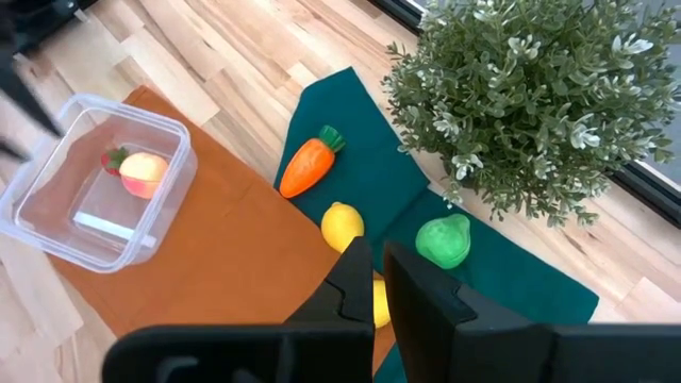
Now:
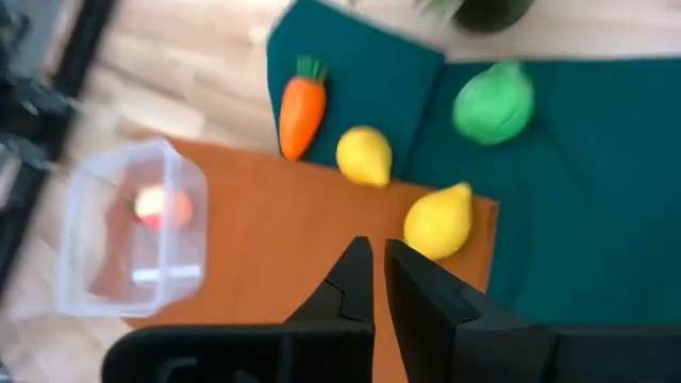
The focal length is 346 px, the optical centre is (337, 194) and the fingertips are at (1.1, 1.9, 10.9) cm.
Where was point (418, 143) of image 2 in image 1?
[383, 237]
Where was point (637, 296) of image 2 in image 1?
out of view
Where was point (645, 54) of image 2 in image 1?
[537, 255]
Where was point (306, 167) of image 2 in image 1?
[292, 208]
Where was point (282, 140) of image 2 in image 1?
[284, 178]
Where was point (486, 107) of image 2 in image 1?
[441, 245]
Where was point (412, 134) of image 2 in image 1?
[382, 230]
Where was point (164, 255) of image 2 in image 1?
[143, 226]
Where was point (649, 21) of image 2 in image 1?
[546, 240]
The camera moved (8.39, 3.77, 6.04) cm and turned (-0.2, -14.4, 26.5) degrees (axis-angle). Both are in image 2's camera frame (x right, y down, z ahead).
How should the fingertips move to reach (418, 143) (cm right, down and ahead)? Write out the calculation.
Match in image 1: (383, 237)
Lens distortion: small
With the camera's turn undone = (383, 237) rotated by (0.2, 14.4, -26.5) degrees = (489, 191)
Parallax in x = 489 − 418 = 71 px
Pixels from centre = 489 − 337 = 152 px
Depth = (focal length × move right − pixels from centre × move ahead) ÷ parallax = (346 × 8.39 − 152 × 6.04) ÷ 71 = (2902.94 − 918.08) ÷ 71 = 1984.86 ÷ 71 = 28.0 cm
Right of the camera = (x − centre x) × depth ÷ focal length = (418 − 337) × 28.0 ÷ 346 = 6.6 cm
Down from the camera = (y − centre y) × depth ÷ focal length = (143 − 194) × 28.0 ÷ 346 = -4.1 cm
From the fingertips = (right, down, depth) − fingertips = (6.6, -4.1, 28.0) − (1.1, 1.9, 10.9) = (5.5, -6.0, 17.1) cm
Would closing now pinch that exact spot? no
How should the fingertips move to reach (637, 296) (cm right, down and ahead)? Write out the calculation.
Match in image 1: out of view, so can't triangulate
Depth ≈ 19.8 cm
Right of the camera ≈ 17.5 cm
Down from the camera ≈ 5.9 cm
From the fingertips = (right, down, depth) − fingertips = (17.5, 5.9, 19.8) − (1.1, 1.9, 10.9) = (16.4, 4.0, 8.9) cm
Would closing now pinch that exact spot? no
